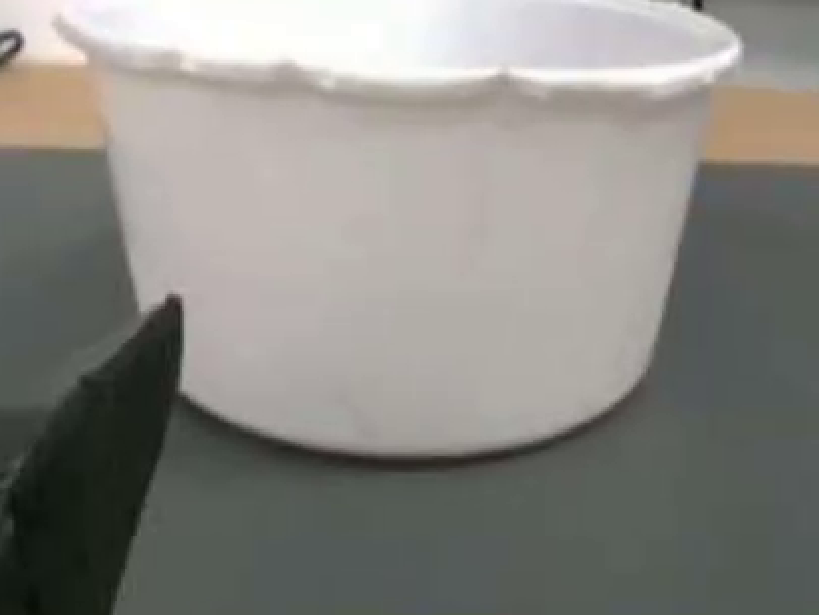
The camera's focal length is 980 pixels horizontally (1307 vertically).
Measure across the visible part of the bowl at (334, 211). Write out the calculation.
Real size ≈ 18.6 cm
Edge pixels: (115, 204), (684, 224)
Size in the image = √((684 - 115)² + (224 - 204)²) = 569 px
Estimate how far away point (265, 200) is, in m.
0.274
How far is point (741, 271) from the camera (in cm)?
47.1
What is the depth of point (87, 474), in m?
0.107
